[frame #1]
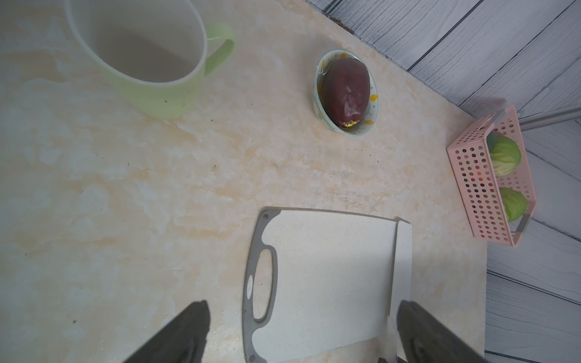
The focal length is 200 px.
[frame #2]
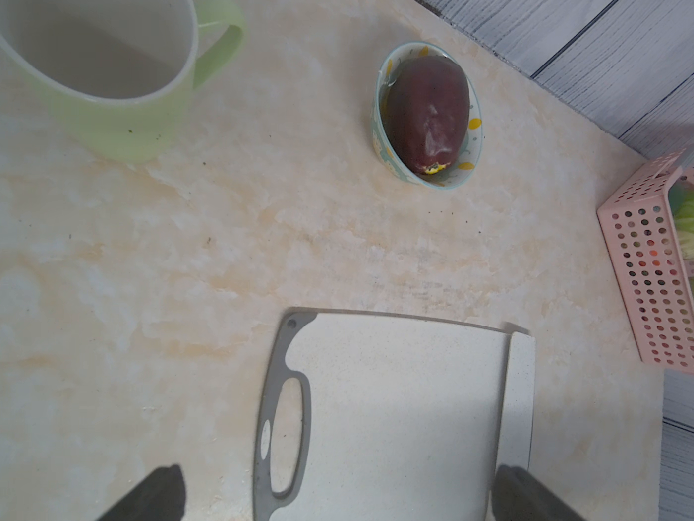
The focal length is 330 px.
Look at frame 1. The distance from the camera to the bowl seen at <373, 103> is 33.1 centimeters.
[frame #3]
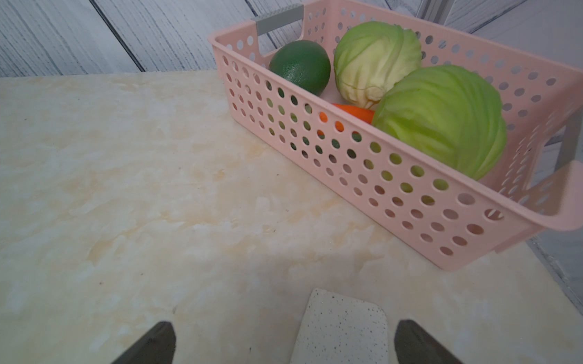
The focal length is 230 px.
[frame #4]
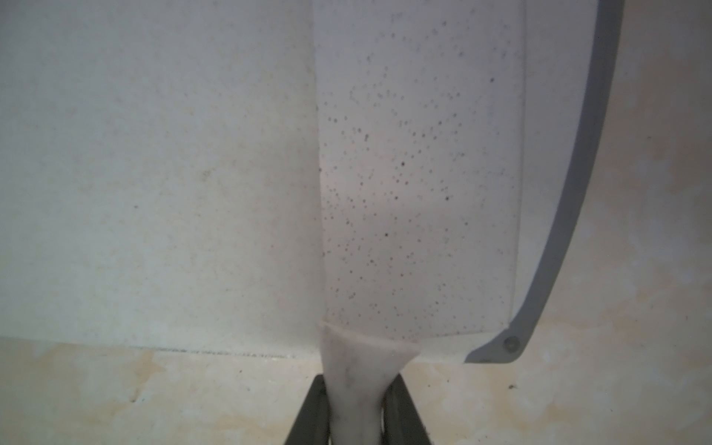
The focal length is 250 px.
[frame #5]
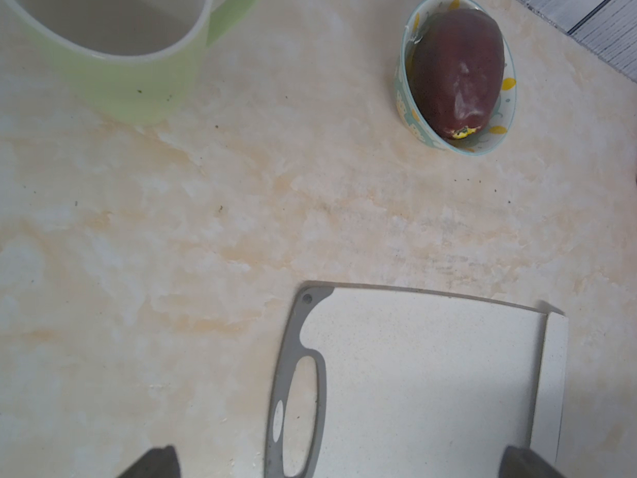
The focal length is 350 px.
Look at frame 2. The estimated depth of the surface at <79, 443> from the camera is 20.0 centimeters.
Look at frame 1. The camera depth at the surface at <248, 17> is 28.9 centimeters.
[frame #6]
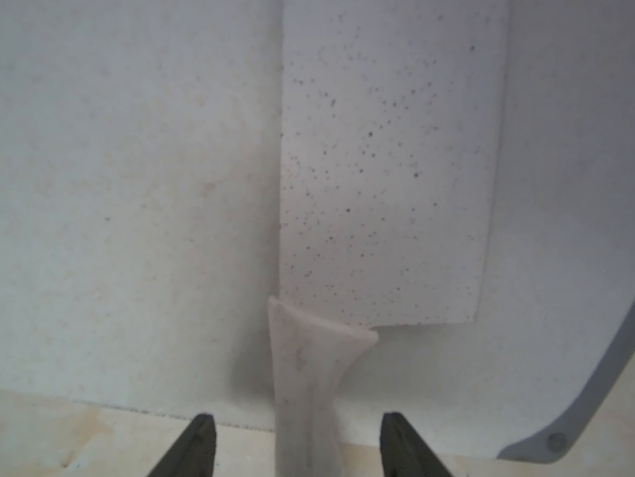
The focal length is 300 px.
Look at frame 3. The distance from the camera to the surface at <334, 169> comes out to 19.6 centimeters.
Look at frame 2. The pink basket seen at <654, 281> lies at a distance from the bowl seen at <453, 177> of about 40.2 centimeters.
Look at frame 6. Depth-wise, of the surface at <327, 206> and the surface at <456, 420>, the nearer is the surface at <327, 206>.
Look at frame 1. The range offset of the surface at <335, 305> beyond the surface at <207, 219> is 8.5 centimeters.
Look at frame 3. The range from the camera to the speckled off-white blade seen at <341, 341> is 14.5 centimeters.
